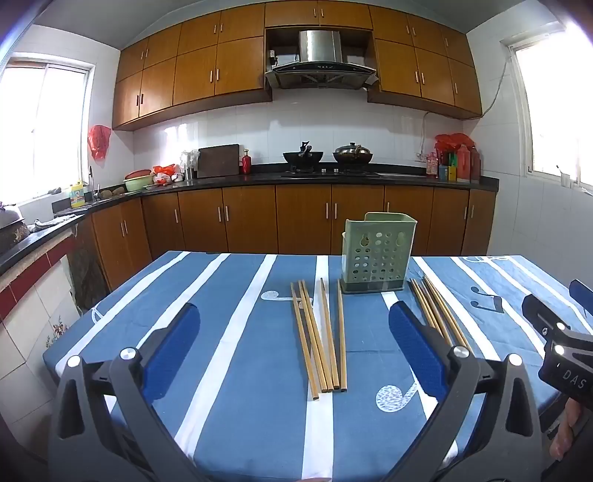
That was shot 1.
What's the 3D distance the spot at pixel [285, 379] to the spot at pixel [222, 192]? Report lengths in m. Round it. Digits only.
1.46
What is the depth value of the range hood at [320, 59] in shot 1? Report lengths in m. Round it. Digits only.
1.38
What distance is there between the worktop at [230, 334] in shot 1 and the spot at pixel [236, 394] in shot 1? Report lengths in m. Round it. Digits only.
0.11
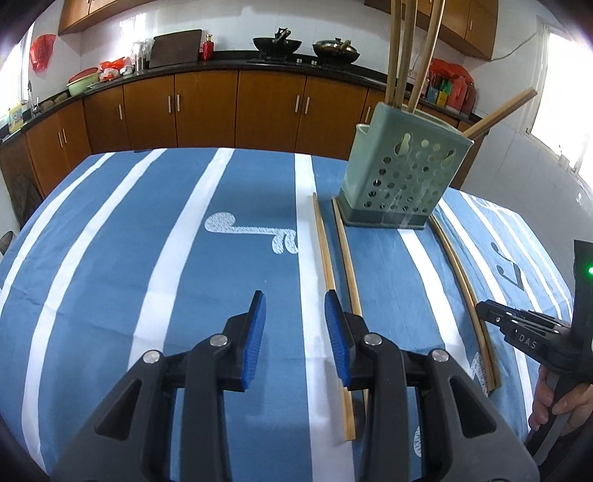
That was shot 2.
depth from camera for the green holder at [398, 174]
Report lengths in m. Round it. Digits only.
0.21
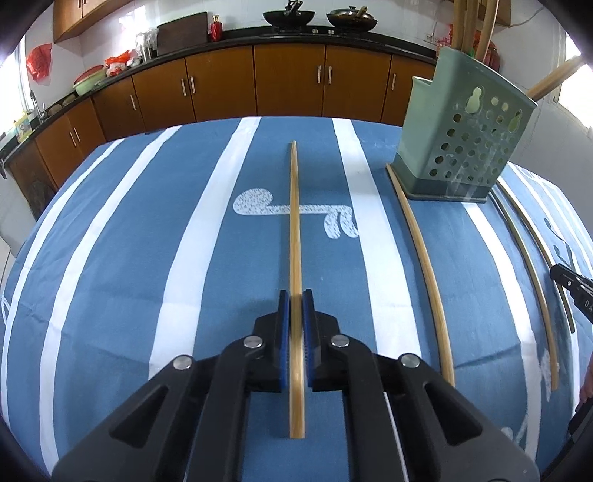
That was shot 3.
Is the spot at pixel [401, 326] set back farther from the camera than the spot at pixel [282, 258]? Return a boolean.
False
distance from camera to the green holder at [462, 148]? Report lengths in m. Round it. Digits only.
0.14
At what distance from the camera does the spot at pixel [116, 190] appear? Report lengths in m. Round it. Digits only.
0.20
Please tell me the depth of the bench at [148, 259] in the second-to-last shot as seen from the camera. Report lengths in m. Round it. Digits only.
0.18
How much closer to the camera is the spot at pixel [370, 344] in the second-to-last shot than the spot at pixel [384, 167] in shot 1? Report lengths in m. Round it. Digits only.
1.85
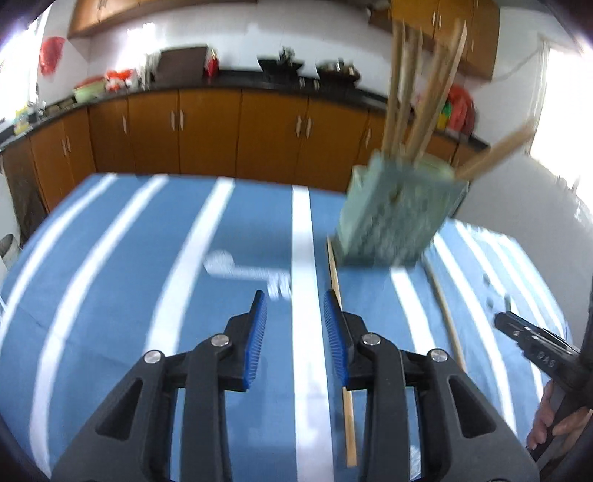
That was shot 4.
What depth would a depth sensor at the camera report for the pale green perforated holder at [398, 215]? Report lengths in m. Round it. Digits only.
0.22
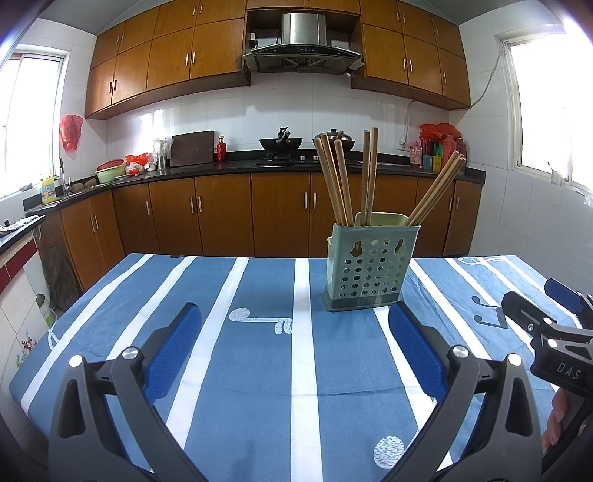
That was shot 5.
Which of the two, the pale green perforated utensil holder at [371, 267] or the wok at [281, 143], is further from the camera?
wok
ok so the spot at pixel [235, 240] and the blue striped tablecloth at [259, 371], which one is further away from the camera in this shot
spot at pixel [235, 240]
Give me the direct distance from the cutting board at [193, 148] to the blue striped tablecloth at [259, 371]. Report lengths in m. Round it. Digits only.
1.94
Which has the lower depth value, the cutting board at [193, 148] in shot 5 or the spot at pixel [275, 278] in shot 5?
spot at pixel [275, 278] in shot 5
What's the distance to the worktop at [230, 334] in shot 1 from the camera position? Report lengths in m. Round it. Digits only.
0.31
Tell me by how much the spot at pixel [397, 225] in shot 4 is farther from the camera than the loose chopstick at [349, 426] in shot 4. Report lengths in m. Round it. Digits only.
0.10
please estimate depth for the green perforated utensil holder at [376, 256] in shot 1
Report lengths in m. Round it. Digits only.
0.39
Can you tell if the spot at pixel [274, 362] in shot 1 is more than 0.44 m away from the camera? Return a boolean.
False
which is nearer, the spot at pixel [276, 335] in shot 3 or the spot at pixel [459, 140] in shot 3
spot at pixel [276, 335] in shot 3
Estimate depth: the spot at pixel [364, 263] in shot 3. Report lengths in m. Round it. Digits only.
0.15
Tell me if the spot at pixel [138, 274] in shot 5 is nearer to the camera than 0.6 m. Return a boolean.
True
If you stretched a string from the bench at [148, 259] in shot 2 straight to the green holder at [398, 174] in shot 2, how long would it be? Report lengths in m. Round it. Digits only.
0.26
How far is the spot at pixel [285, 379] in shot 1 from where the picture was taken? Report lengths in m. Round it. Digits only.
0.23
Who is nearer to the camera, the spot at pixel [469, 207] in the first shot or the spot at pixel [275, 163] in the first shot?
spot at pixel [469, 207] in the first shot
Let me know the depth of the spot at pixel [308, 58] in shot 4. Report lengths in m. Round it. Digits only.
1.31
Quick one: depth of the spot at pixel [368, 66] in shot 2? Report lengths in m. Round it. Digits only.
1.37
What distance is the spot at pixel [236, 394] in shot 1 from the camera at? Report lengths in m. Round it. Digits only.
0.21
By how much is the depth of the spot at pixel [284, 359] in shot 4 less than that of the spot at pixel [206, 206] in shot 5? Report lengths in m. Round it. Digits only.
1.23
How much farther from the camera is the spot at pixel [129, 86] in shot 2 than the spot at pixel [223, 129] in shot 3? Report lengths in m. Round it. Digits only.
0.57
